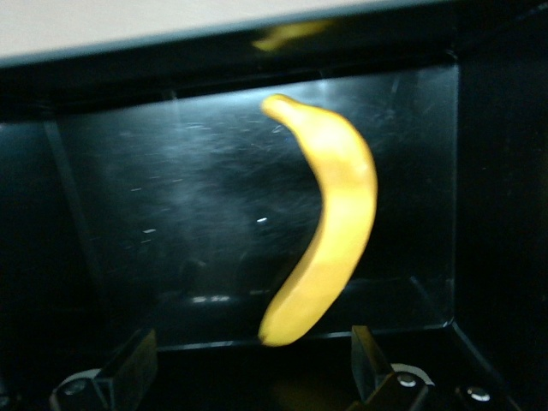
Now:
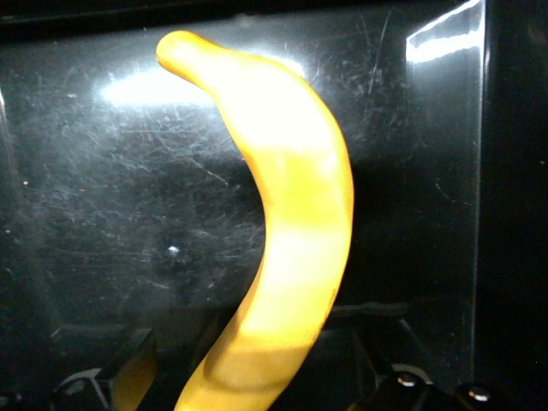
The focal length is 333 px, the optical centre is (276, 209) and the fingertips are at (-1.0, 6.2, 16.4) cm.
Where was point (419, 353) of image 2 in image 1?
[417, 297]
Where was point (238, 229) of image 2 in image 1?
[304, 208]
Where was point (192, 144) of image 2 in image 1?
[277, 156]
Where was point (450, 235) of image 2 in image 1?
[437, 213]
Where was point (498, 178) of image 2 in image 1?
[464, 177]
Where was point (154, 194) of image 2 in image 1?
[252, 187]
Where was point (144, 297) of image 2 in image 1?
[243, 250]
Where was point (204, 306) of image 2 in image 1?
[281, 256]
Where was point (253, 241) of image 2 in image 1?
[312, 215]
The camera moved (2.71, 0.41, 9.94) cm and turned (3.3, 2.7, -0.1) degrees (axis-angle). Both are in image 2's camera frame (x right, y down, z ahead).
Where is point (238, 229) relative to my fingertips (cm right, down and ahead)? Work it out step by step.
Same point in image 1: (304, 208)
Lens distortion: small
With the camera's turn undone = (304, 208) rotated by (-3.3, -2.7, 0.1) degrees = (288, 227)
Parallax in x = 288 − 238 = 50 px
Pixels from centre = 288 − 276 = 12 px
Depth = (focal length × move right − pixels from centre × move ahead) / parallax = (333 × 2.71 − 12 × 9.94) / 50 = (902.43 − 119.28) / 50 = 783.15 / 50 = 15.7 cm
Right of the camera = (x − centre x) × depth / focal length = (238 − 276) × 15.7 / 333 = -1.8 cm
Down from the camera = (y − centre y) × depth / focal length = (229 − 209) × 15.7 / 333 = 0.9 cm
Offset = (right, down, depth) − fingertips = (-1.8, 0.9, 15.7) − (-1.0, 6.2, 16.4) = (-0.8, -5.3, -0.7) cm
Is that point where the fingertips would close? no
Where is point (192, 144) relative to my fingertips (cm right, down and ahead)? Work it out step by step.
Same point in image 1: (277, 156)
Lens distortion: small
With the camera's turn undone = (277, 156) rotated by (-3.3, -2.7, 0.1) degrees = (261, 175)
Parallax in x = 261 − 192 = 69 px
Pixels from centre = 261 − 276 = -15 px
Depth = (focal length × move right − pixels from centre × move ahead) / parallax = (333 × 2.71 − (-15) × 9.94) / 69 = (902.43 − (-149.1)) / 69 = 1051.53 / 69 = 15.2 cm
Right of the camera = (x − centre x) × depth / focal length = (192 − 276) × 15.2 / 333 = -3.8 cm
Down from the camera = (y − centre y) × depth / focal length = (144 − 209) × 15.2 / 333 = -3.0 cm
Offset = (right, down, depth) − fingertips = (-3.8, -3.0, 15.2) − (-1.0, 6.2, 16.4) = (-2.8, -9.2, -1.2) cm
Is that point where the fingertips would close? no
